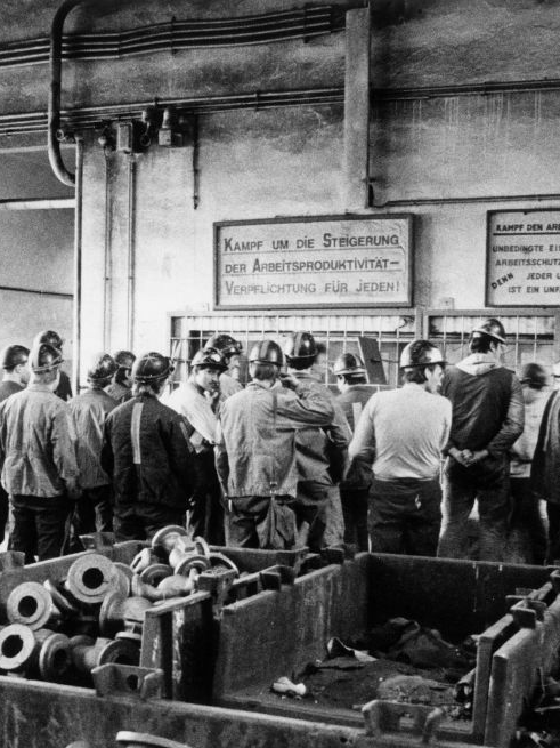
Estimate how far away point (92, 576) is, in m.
6.254
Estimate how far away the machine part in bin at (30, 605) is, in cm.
596.5
